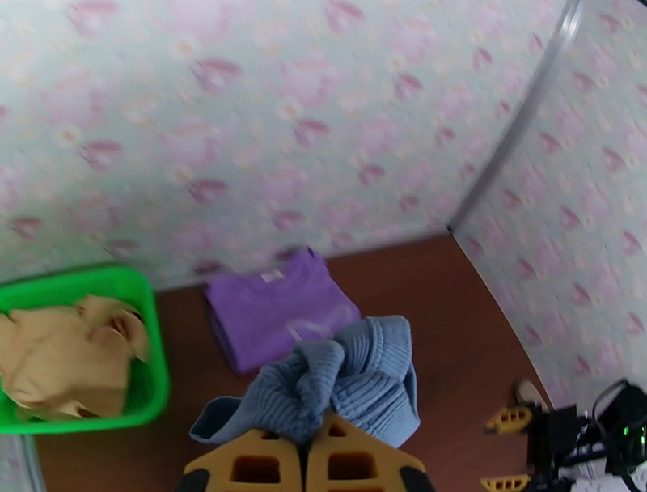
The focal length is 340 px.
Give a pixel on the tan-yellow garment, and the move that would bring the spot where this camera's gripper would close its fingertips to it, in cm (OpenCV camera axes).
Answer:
[65, 357], offset (-40.9, 12.2, 34.7)

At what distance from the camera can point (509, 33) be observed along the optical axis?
0.465m

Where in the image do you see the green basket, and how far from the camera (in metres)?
(154, 365), 0.445 metres

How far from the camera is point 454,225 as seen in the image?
967 mm

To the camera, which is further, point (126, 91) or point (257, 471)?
point (126, 91)

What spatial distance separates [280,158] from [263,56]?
0.185 metres

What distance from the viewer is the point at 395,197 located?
0.753 m

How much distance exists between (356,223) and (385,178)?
134 mm

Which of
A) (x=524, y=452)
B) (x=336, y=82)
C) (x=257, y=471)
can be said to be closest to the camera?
(x=257, y=471)

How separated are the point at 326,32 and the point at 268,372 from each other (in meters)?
0.443

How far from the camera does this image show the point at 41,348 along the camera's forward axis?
42.5 centimetres

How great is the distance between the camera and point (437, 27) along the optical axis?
424 mm

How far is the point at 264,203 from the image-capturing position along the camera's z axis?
0.602 m

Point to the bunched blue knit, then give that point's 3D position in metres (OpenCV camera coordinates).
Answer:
(348, 389), at (0.012, 0.039, 0.094)

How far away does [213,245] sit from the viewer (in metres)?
0.632

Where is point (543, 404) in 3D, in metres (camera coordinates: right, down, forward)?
(0.576, 0.362, 0.608)

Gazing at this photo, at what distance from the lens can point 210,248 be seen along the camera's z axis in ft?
2.082

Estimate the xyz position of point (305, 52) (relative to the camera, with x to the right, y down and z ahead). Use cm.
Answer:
(-0.3, -27.4, 39.9)

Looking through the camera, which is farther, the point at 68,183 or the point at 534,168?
the point at 534,168

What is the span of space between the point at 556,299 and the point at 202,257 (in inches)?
33.87
